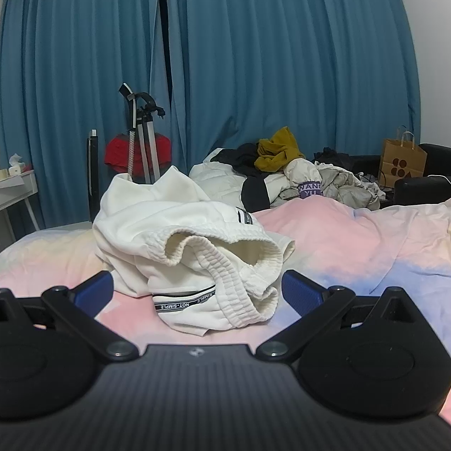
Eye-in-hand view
Operator: If the image were rotated by four quarter turns, would the paper bag near (402,161) sit on the right or left?
Robot: right
Operator: Placing a thin print of this photo face down on a lightbox and looking down through the paper, which side would the paper bag near (402,161) appear on: left or right?
Robot: left
